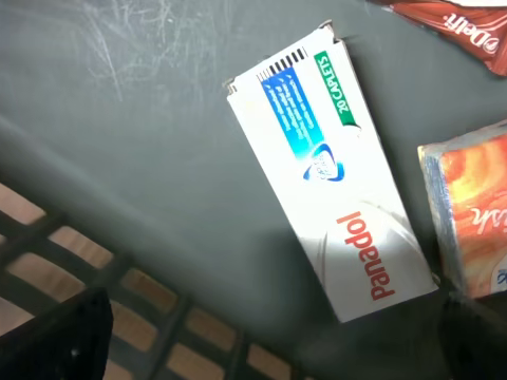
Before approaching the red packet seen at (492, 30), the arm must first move 8.2 cm to the right and 7.0 cm up.
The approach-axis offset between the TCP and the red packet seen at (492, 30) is 7.5 cm.
